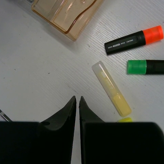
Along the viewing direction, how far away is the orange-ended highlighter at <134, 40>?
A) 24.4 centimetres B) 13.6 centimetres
A
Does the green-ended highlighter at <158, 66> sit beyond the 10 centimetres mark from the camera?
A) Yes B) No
A
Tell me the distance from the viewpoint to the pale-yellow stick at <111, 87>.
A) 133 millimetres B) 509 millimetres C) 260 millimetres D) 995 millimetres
C
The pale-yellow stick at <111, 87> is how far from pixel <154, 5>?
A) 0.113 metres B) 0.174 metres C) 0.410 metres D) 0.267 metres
B
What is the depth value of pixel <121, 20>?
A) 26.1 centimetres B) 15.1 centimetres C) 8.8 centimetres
A
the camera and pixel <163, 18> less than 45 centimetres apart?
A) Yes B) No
A
